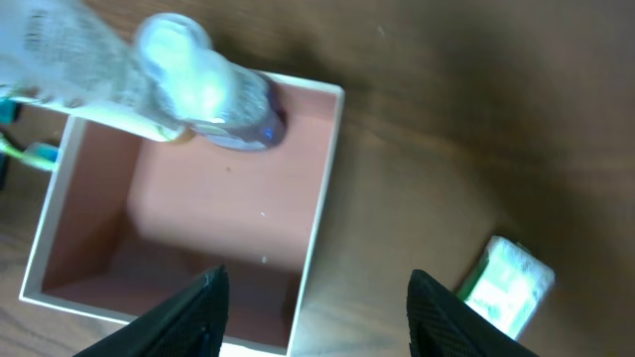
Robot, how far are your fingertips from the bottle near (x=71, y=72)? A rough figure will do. I'd put it at 17 cm.
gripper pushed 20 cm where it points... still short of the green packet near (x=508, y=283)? No.
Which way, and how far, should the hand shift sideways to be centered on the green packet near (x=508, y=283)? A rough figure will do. Best guess: 17 cm to the right.
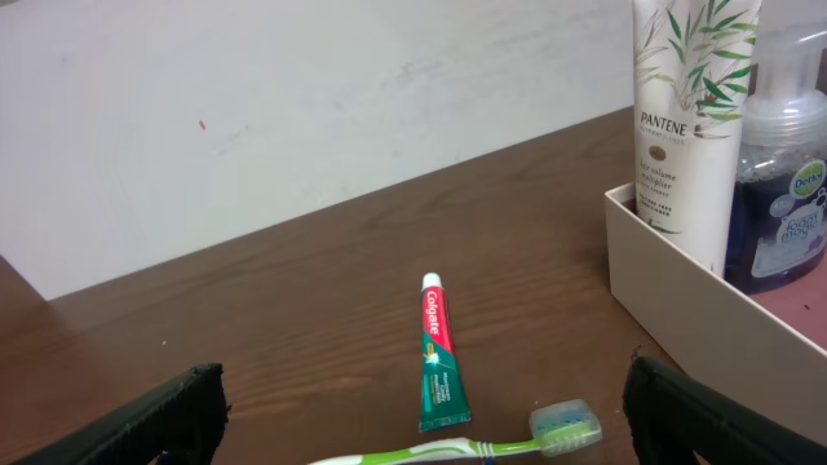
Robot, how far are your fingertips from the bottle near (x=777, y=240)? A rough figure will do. I'd put it at 28 cm.
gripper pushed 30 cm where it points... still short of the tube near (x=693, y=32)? No.
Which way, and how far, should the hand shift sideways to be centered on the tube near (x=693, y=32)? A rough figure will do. Best guess: 13 cm to the right.
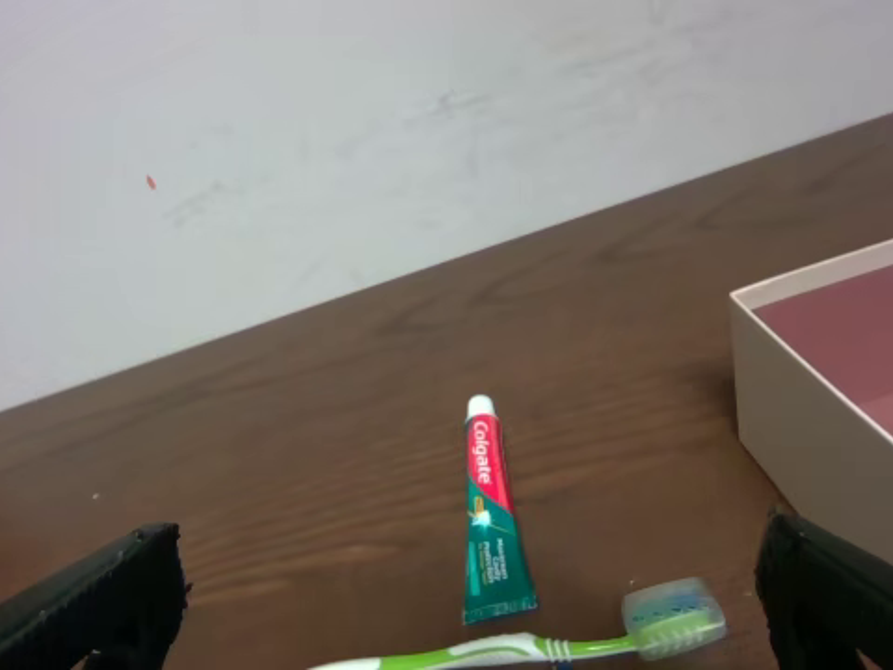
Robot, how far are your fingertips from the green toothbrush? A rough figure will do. I'd put it at 18 cm.
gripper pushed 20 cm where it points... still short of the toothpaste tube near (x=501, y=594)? No.
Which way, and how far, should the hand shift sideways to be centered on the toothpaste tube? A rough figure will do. Best guess: 2 cm to the right.
